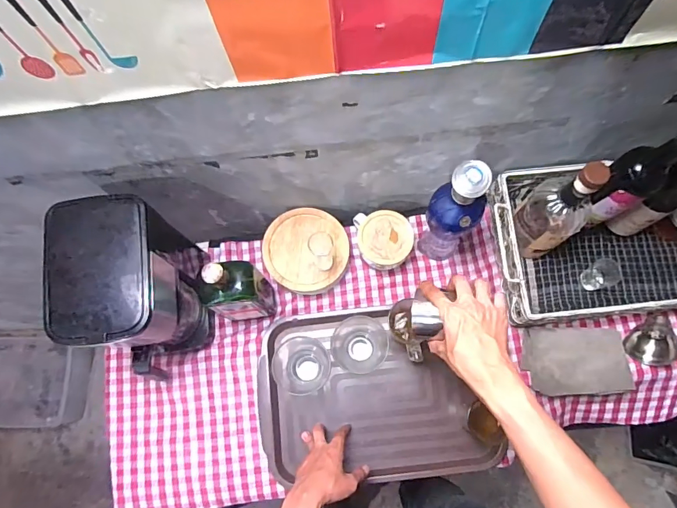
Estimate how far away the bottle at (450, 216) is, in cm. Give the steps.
Edge pixels: (489, 167), (420, 251)
Actual size ~ 17.6 cm
Size in the image = sqrt((489 - 420)**2 + (251 - 167)**2) = 109 px
Focal length ~ 410 px
Depth = focal length * actual size / size in the image = 410 * 17.6 / 109 = 66.2 cm
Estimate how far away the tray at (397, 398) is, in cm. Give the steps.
Edge pixels: (259, 432), (503, 432)
Actual size ~ 43.9 cm
Size in the image = 503 - 259 = 244 px
Depth = focal length * actual size / size in the image = 410 * 43.9 / 244 = 73.8 cm
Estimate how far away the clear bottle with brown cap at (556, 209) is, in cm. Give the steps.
Edge pixels: (516, 237), (611, 172)
Actual size ~ 18.0 cm
Size in the image = sqrt((611 - 516)**2 + (237 - 172)**2) = 115 px
Depth = focal length * actual size / size in the image = 410 * 18.0 / 115 = 64.2 cm
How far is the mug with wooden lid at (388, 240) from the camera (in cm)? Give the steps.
Edge pixels: (384, 210), (384, 270)
Actual size ~ 11.1 cm
Size in the image = 270 - 210 = 60 px
Depth = focal length * actual size / size in the image = 410 * 11.1 / 60 = 75.8 cm
